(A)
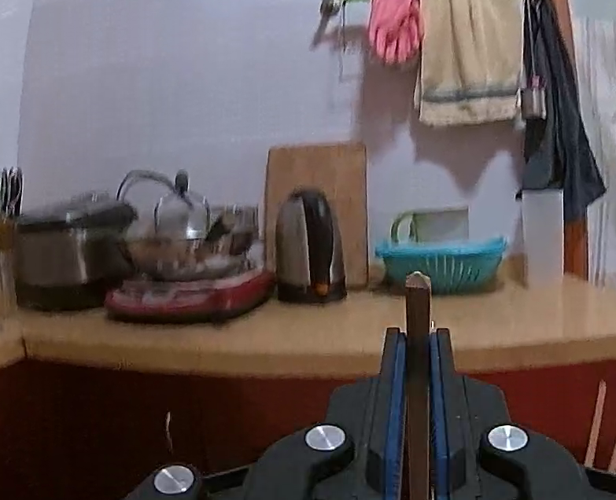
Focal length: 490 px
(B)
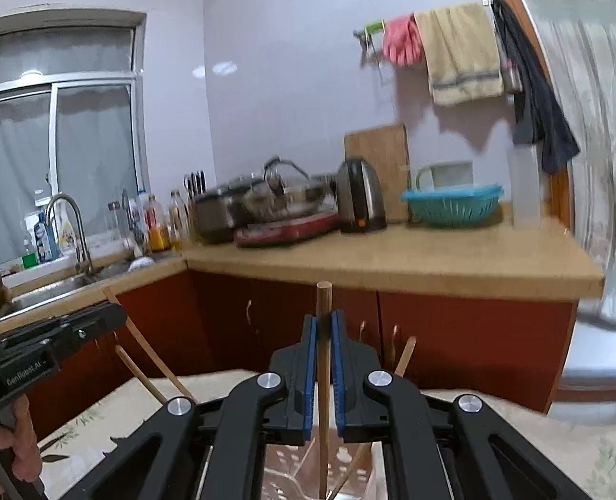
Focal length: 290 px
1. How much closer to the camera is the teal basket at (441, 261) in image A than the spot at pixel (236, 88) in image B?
48.6 centimeters
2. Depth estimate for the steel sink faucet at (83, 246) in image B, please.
99.0 centimeters
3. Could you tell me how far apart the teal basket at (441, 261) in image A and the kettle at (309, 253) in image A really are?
25.8 centimeters
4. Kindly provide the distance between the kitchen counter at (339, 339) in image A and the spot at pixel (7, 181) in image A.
93.5 centimeters
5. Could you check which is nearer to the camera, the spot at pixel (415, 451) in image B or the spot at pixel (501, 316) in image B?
The spot at pixel (415, 451) in image B
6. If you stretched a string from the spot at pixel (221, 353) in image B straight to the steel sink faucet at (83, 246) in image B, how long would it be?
77.5 centimeters
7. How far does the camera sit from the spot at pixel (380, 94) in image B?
94.5 centimeters
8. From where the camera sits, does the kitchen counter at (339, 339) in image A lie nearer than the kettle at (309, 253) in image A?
Yes
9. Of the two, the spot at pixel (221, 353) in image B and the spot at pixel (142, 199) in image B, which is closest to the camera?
The spot at pixel (221, 353) in image B
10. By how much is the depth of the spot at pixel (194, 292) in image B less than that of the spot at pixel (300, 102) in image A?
22.9 centimeters
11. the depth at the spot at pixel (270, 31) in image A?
121.6 centimeters
